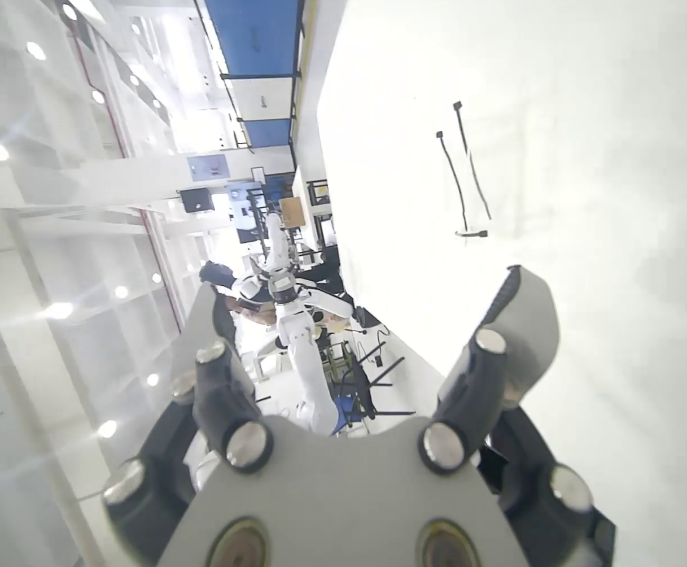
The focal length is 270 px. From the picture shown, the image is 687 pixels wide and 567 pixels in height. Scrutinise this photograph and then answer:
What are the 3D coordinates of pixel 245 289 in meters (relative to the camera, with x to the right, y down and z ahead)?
(-0.770, 0.040, 2.085)

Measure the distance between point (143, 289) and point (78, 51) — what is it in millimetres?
3488

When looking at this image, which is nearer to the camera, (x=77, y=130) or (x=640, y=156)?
(x=640, y=156)

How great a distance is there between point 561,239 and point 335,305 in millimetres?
1989

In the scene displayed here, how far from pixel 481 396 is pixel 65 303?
16.564 feet

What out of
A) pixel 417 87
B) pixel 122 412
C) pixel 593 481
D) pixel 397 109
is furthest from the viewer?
pixel 122 412

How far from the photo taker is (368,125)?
416 millimetres

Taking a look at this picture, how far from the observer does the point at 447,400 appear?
72mm

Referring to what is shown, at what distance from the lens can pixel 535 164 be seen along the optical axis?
168mm

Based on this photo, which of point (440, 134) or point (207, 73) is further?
point (207, 73)

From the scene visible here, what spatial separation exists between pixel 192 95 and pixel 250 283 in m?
4.95

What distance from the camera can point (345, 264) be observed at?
80.9 centimetres

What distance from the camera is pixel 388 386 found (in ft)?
9.82

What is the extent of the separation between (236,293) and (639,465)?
2276 mm

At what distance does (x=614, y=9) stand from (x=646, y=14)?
16mm

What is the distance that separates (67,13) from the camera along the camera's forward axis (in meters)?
3.23

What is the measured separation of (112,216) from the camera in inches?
167.04

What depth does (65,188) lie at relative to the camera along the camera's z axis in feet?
11.19

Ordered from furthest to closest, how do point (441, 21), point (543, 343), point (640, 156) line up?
point (441, 21), point (640, 156), point (543, 343)

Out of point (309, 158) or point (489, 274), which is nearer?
point (489, 274)

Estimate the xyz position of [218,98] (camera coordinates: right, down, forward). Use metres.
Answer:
(-2.337, -3.514, 4.702)

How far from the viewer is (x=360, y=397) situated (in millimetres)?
2361

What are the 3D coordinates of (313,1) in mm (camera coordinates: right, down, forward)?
(-265, -2546, 2164)
